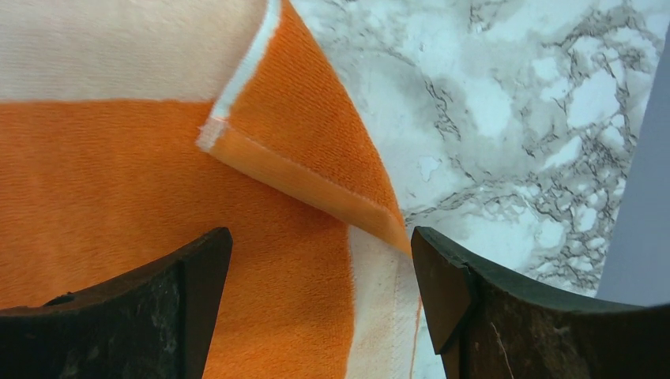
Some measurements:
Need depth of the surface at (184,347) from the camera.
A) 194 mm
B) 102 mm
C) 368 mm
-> B
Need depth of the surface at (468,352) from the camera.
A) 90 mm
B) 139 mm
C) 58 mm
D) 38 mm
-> A
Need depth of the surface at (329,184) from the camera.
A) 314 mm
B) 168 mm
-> B
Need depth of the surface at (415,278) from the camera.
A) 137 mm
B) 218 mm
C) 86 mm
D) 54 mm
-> B
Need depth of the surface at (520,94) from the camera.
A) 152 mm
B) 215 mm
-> B
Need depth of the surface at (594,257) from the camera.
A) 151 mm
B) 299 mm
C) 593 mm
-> B
